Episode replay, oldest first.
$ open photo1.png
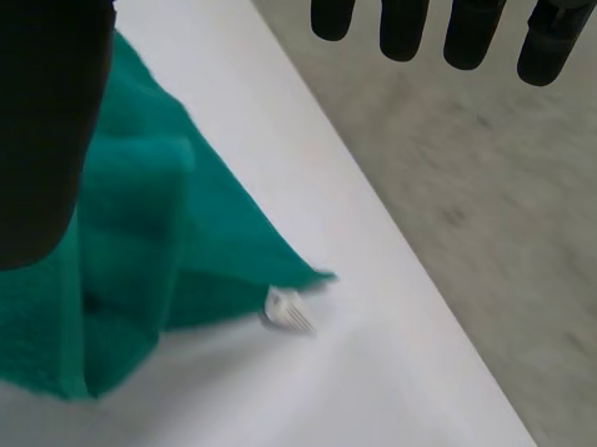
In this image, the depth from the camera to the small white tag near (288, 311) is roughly 14.8 in.
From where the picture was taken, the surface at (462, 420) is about 19.1 in away.
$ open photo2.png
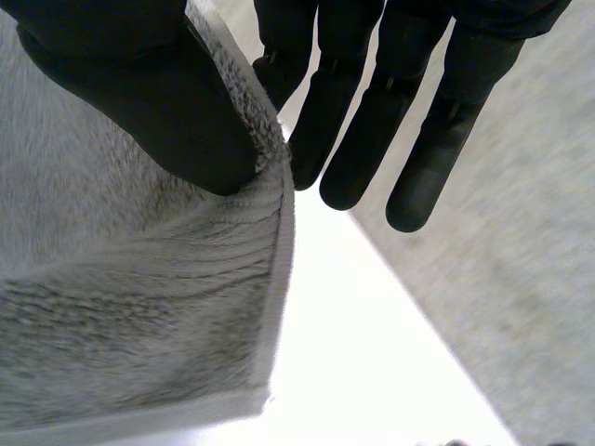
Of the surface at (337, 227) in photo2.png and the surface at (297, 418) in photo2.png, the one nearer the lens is the surface at (297, 418) in photo2.png.
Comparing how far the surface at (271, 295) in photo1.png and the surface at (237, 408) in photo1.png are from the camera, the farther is the surface at (271, 295) in photo1.png.
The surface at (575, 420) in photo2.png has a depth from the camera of 22.1 in.
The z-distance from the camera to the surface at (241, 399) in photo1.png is 11.5 in.
